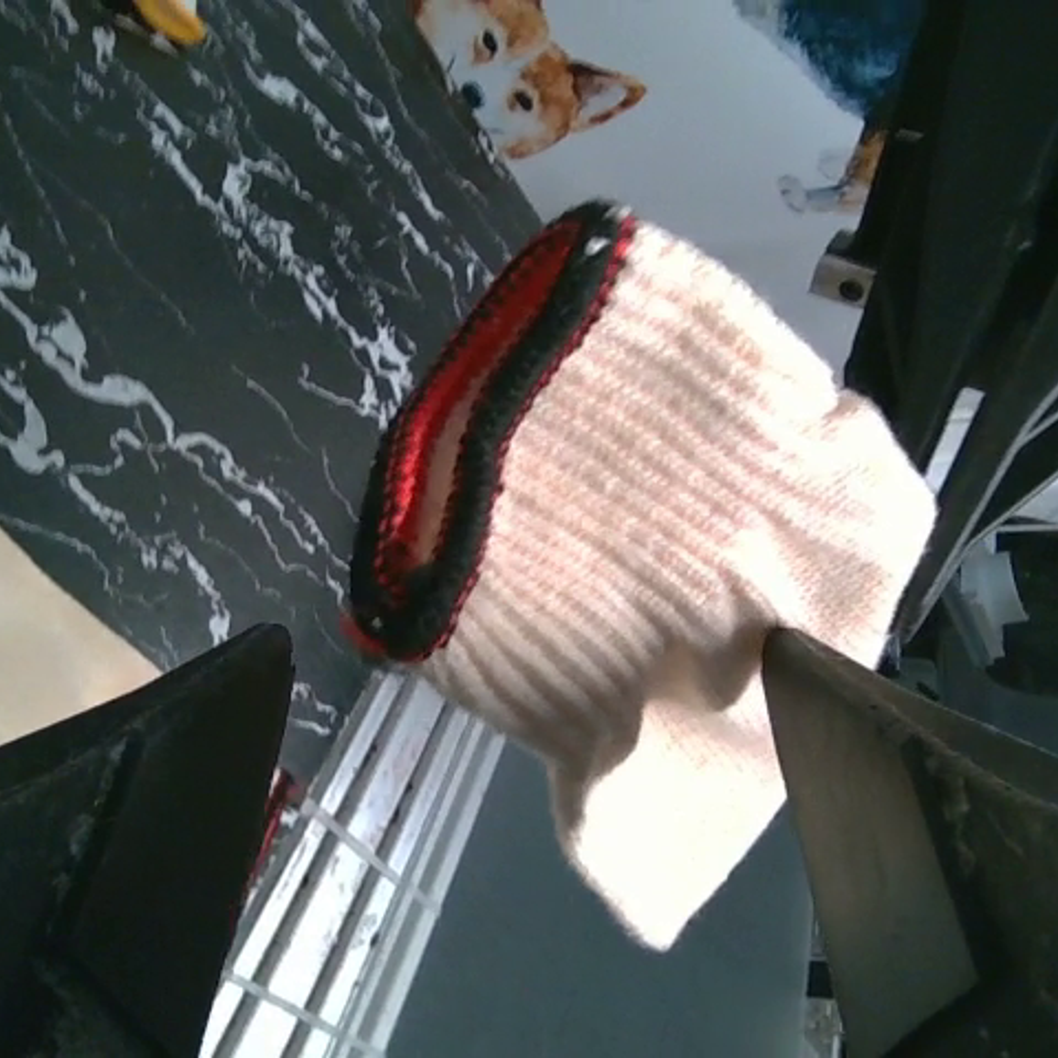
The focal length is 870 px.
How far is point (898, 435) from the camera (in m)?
0.150
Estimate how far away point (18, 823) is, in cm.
7.1
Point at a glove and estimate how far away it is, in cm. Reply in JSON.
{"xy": [627, 483], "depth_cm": 13.2}
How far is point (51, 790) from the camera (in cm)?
7.7
